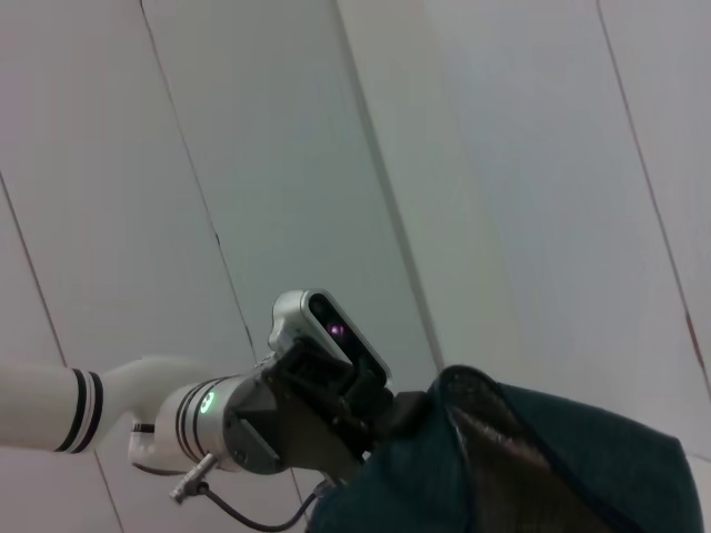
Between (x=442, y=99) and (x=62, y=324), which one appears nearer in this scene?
(x=442, y=99)

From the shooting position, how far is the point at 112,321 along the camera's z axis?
1.359 m

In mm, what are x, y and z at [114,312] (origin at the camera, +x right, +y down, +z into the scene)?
(-497, 88, 1356)

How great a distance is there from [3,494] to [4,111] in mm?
770

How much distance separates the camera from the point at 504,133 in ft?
2.564

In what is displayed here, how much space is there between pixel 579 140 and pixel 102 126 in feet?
3.207

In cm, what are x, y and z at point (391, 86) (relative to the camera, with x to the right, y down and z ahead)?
(4.6, -29.5, 108.6)

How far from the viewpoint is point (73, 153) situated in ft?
4.296

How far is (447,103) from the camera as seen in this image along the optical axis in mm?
907

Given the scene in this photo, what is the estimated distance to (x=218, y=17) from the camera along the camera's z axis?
130.1 cm

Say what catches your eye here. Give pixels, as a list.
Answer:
- blue bag (556, 466)

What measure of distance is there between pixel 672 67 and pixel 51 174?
45.51 inches

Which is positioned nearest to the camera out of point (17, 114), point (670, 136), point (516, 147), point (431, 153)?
point (670, 136)

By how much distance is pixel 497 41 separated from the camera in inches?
29.03

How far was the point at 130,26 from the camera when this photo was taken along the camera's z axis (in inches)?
51.11

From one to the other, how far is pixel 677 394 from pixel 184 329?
3.190ft

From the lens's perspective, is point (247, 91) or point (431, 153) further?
point (247, 91)

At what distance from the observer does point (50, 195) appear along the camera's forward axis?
1317 mm
